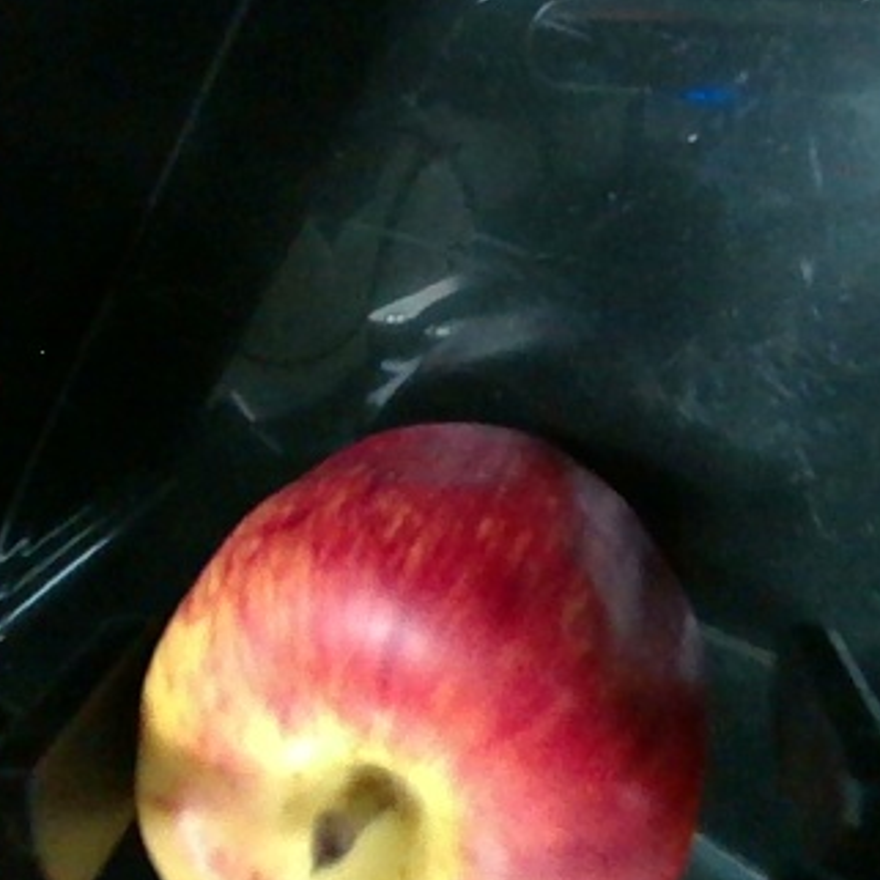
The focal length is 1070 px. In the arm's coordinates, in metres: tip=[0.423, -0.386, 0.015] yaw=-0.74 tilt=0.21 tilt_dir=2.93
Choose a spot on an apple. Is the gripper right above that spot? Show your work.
Apple: at (423, 705)
Going straight down, the gripper lands at: (471, 687)
Error right in the image: about 0.007 m, ignoring height (the point only appears left of the landing spot because of the viewpoint)
Error up in the image: about 0.027 m
Image right, in the arm's axes = (cos(yaw), sin(yaw)) = (cos(-0.74), sin(-0.74)) = (0.738, -0.674)
Image up, in the arm's axes = (-sin(yaw), cos(yaw)) = (0.674, 0.738)
Move = error right * image right + error up * image up = 0.007 * (0.738, -0.674) + 0.027 * (0.674, 0.738) = (0.023, 0.015) m
Goal = tip + move = (0.423, -0.386) + (0.023, 0.015) = (0.446, -0.371) m
Length of the move = sqrt(0.023^2 + 0.015^2) = 0.027 m
Lined up (within 0.02 m)? 0.027 >= 0.02, so no
